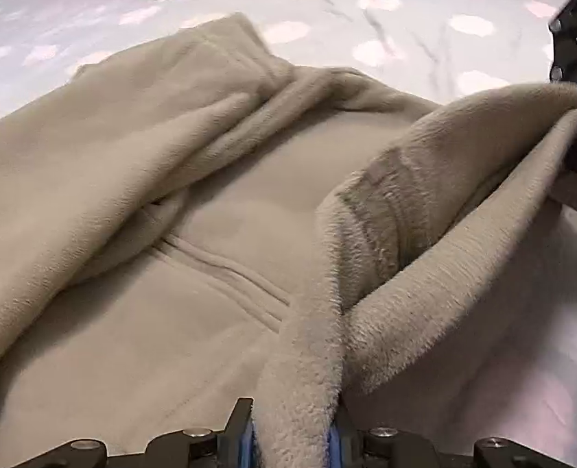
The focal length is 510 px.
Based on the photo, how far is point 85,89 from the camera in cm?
39.6

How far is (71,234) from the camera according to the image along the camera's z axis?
0.306m

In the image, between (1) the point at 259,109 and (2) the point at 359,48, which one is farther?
(2) the point at 359,48

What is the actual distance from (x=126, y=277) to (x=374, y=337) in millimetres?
240

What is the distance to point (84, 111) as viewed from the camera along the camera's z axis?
385mm

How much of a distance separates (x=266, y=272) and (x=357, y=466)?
0.239 metres

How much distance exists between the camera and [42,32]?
0.816m

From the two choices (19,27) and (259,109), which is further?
(19,27)

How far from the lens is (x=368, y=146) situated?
0.422 m

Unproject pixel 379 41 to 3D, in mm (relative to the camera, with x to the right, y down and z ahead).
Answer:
(111, -240, 595)

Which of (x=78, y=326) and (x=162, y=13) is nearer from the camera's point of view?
(x=78, y=326)

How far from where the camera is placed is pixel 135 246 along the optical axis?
0.343m

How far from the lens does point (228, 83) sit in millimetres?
406

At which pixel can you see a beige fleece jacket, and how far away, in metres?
(99,214), 0.318 metres

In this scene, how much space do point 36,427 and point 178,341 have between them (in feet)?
0.329

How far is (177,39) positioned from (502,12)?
49.8cm

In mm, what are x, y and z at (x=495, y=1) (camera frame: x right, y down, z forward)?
(316, -369, 691)

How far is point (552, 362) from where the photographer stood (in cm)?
26.3
